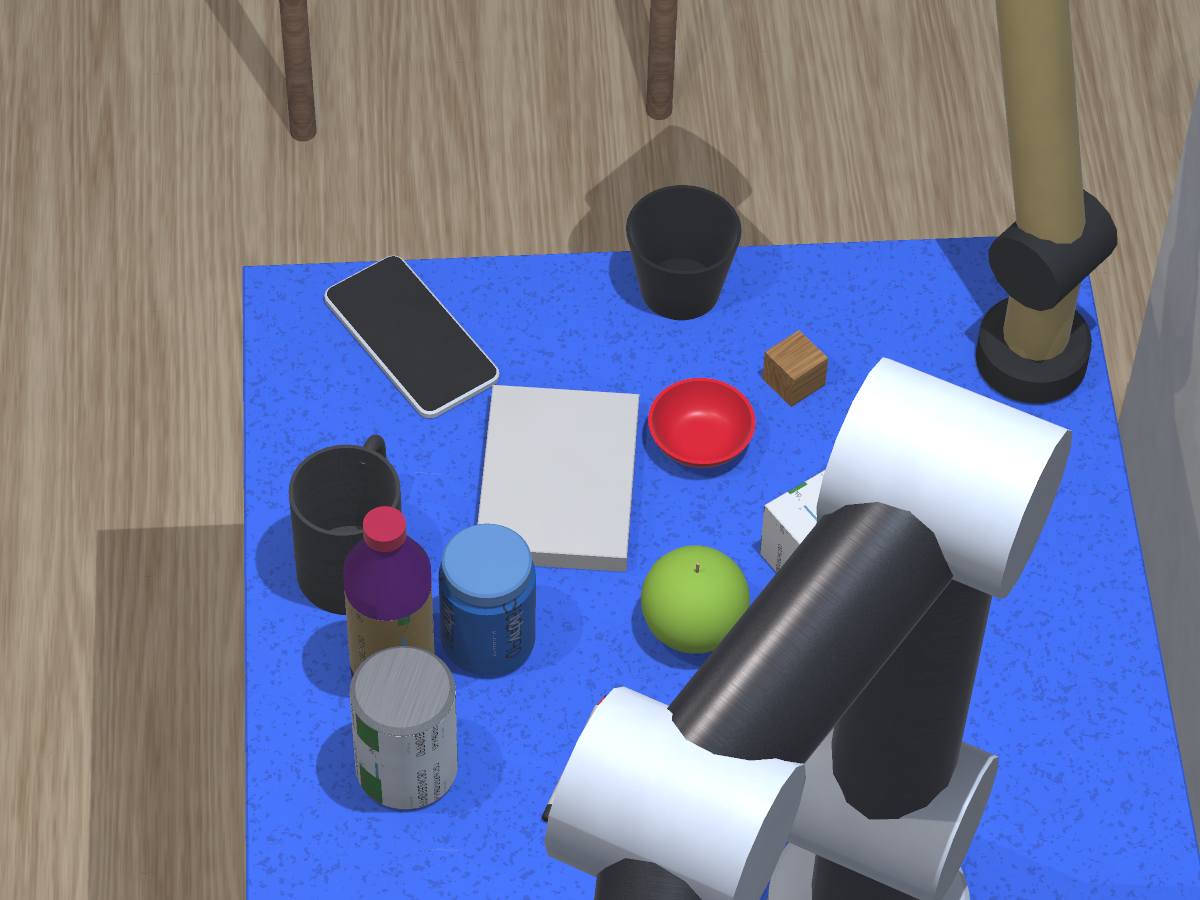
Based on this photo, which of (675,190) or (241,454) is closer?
(675,190)

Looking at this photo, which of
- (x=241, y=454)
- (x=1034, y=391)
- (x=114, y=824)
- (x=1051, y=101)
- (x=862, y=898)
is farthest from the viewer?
(x=241, y=454)

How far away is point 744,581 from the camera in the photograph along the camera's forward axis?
2.542 m

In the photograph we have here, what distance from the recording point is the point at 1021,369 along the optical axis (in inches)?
105.77

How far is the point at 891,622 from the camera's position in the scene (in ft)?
6.503

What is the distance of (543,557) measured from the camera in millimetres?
2602

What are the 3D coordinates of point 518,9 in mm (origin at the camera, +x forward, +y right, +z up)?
(3780, -89, 482)

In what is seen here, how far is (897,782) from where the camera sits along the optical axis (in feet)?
7.256

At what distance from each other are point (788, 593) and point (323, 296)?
86.9 cm

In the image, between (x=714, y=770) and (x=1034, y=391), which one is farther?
(x=1034, y=391)

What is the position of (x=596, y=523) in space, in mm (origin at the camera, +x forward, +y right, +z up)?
(2612, -3, -56)

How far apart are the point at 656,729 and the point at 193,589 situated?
1.422 meters

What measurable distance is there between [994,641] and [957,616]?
518mm

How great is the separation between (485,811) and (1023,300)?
0.567 m

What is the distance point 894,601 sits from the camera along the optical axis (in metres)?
1.980

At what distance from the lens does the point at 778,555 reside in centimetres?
259.4

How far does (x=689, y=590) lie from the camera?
2.516m
